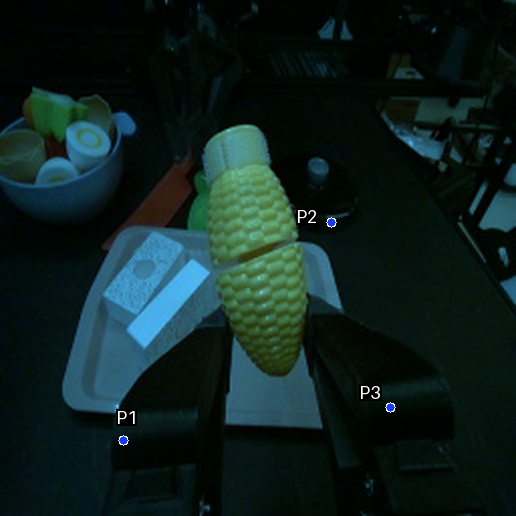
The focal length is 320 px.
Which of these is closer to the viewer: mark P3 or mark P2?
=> mark P3
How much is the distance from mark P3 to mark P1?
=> approx. 0.060m
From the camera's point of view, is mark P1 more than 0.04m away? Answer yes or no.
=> yes
